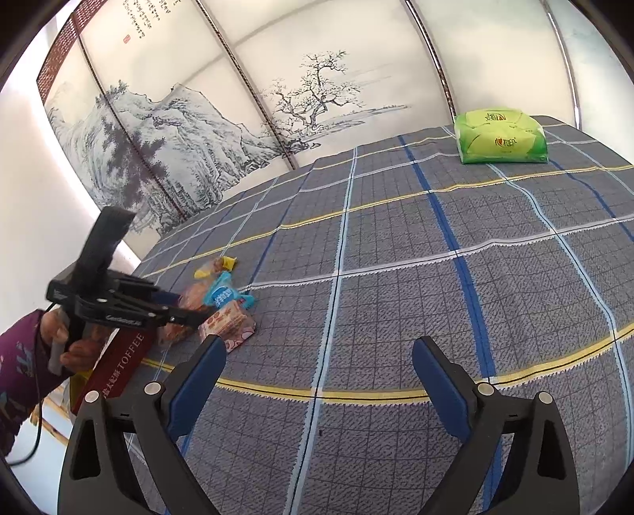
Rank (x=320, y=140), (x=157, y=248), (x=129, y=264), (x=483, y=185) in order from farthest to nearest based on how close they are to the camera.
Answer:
(x=129, y=264) → (x=157, y=248) → (x=320, y=140) → (x=483, y=185)

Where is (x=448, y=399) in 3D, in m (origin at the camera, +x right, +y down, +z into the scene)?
(0.045, 0.045, 0.067)

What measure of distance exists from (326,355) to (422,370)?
77 millimetres

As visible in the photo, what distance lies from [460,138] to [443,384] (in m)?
0.30

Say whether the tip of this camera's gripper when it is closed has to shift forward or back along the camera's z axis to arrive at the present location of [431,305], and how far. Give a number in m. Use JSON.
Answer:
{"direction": "forward", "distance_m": 0.021}

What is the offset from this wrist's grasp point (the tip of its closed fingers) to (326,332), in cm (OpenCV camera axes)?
(0.5, 1.0, 4.4)

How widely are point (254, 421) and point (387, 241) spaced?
18.7 cm

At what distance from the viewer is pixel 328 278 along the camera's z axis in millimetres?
217

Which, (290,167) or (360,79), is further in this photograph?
(290,167)

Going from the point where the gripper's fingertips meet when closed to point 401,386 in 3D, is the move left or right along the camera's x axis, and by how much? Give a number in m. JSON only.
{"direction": "right", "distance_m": 0.046}

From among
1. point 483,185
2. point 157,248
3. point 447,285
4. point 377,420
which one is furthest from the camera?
point 157,248

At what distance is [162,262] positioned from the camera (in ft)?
1.72

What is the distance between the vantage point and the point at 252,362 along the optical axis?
179 millimetres

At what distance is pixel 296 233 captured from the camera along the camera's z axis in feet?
1.00

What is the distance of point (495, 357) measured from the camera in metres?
0.10

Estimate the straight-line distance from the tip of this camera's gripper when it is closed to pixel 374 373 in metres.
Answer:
0.04

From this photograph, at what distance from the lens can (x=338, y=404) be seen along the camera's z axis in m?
0.13

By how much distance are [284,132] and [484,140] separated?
0.55 m

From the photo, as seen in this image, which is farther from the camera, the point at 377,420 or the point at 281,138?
the point at 281,138

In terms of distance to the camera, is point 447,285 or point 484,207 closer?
point 447,285

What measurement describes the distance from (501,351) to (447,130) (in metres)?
0.47

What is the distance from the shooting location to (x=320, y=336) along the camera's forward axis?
0.17m

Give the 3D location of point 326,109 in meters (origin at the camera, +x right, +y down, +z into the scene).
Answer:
(0.021, -0.424, 0.550)

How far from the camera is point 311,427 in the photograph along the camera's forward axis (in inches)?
4.84

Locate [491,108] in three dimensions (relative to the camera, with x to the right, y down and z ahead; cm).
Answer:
(25.5, -23.5, 23.1)

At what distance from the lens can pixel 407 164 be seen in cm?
32.8

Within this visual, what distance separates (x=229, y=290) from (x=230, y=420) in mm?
129
